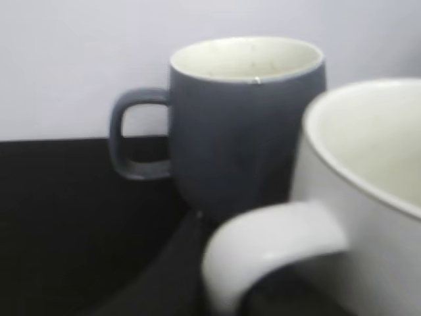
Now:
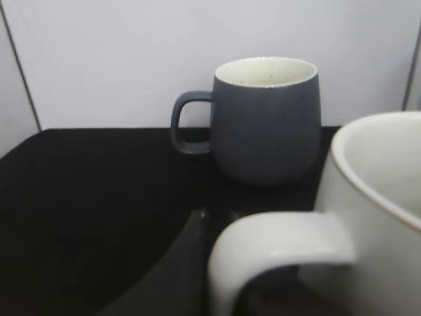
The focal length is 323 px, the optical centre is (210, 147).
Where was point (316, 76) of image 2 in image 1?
[323, 65]
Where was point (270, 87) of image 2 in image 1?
[254, 81]
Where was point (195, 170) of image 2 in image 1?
[149, 202]
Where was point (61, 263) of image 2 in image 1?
out of view
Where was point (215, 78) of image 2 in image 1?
[171, 69]
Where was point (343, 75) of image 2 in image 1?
[343, 62]
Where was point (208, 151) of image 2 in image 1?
[167, 174]
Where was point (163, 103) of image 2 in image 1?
[107, 103]
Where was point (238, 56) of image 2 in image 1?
[206, 38]
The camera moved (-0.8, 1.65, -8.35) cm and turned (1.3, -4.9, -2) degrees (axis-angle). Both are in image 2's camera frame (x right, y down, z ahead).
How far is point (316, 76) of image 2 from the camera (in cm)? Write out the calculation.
Match in image 1: (323, 65)
Lens distortion: small
With the camera's turn undone = (323, 65) rotated by (-1.3, 4.9, 2) degrees = (357, 75)
Parallax in x = 357 - 316 = 41 px
Pixels from centre = 357 - 210 = 147 px
Depth = (focal length · move right - pixels from centre · move ahead) / parallax = (323 · (-0.8) - 147 · (-8.35)) / 41 = (-258.4 - (-1227.45)) / 41 = 969.05 / 41 = 23.6 cm
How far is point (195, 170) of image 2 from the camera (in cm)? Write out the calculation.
Match in image 1: (149, 202)
Lens distortion: small
With the camera's turn undone = (149, 202) rotated by (-1.3, 4.9, 2) degrees = (175, 207)
Parallax in y = 207 - 170 = 37 px
Pixels from centre = 207 - 147 = 60 px
Depth = (focal length · move down - pixels from centre · move ahead) / parallax = (323 · 1.65 - 60 · (-8.35)) / 37 = (532.95 - (-501)) / 37 = 1033.95 / 37 = 27.9 cm
